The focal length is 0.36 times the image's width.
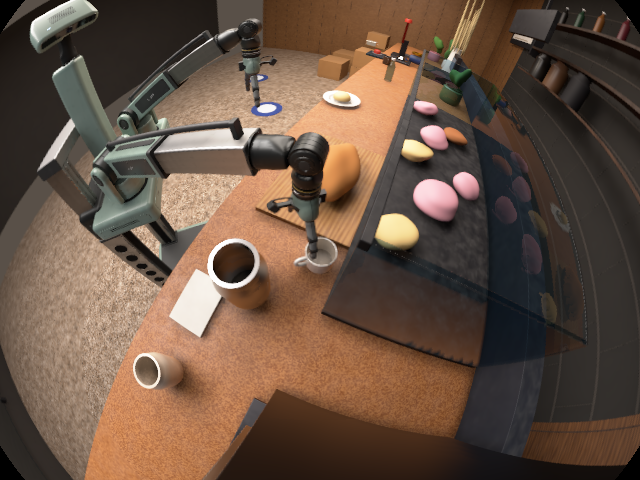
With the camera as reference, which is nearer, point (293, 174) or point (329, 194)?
point (293, 174)

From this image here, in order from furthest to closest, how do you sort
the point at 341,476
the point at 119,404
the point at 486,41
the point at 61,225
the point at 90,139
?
the point at 486,41
the point at 61,225
the point at 90,139
the point at 119,404
the point at 341,476

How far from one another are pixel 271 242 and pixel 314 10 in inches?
237.98

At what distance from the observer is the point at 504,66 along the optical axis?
216.3 centimetres

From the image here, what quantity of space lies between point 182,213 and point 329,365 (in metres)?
1.899

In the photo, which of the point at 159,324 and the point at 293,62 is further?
the point at 293,62

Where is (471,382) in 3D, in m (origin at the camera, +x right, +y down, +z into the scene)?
(0.490, 0.461, 0.526)

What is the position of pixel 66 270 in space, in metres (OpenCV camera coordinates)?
(-2.699, 0.325, 1.339)

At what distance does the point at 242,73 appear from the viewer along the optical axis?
3.493m

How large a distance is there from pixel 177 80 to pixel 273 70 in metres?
4.191

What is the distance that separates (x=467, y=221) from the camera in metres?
0.806

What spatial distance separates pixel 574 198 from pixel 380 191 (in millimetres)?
1856

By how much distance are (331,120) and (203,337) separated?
1.115 m

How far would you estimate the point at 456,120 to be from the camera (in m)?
1.290

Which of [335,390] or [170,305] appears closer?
[335,390]

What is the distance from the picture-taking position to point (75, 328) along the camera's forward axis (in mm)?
1117

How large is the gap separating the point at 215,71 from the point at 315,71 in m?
2.139

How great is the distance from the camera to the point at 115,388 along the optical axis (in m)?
0.396

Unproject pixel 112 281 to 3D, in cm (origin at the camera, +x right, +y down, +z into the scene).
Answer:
(-183.3, 36.7, 141.6)

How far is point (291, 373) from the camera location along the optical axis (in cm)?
52.4

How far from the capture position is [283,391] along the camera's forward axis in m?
0.498

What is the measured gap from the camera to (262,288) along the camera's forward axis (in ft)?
1.643

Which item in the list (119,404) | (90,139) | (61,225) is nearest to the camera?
(119,404)
